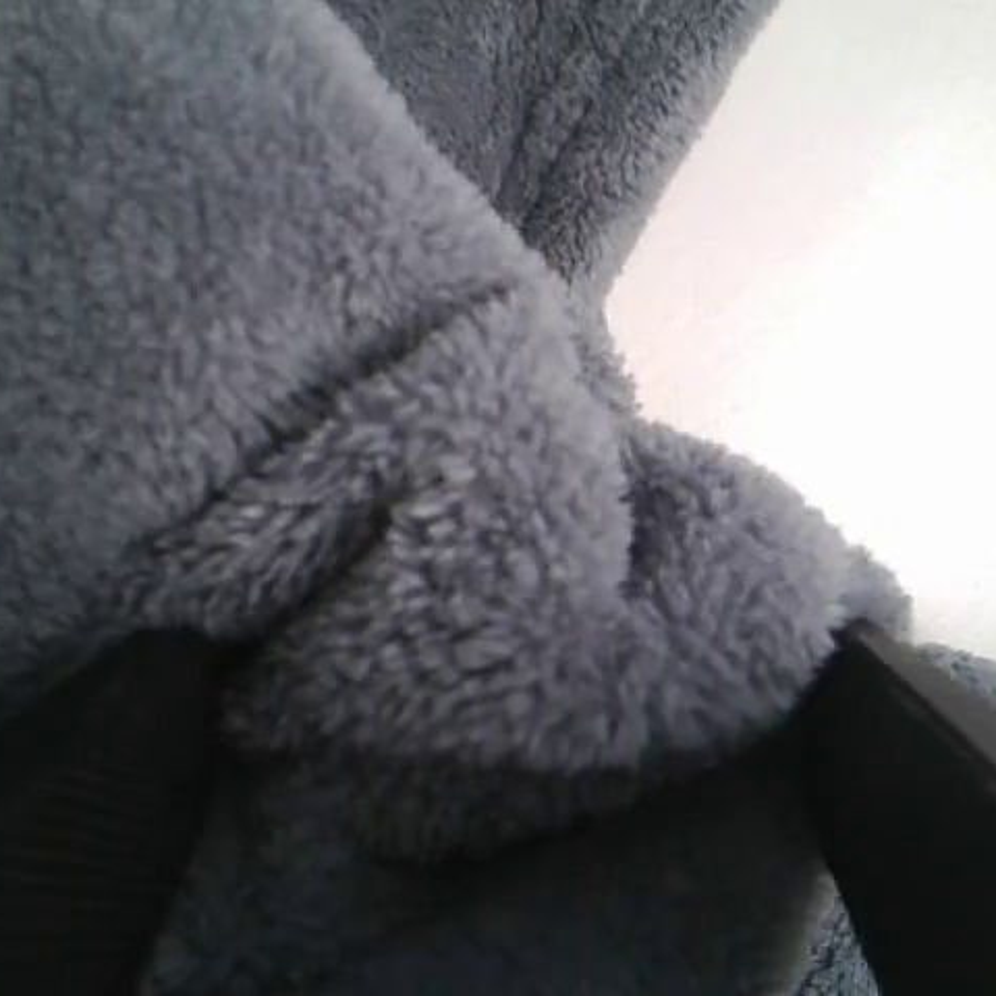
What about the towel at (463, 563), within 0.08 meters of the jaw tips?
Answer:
Yep.
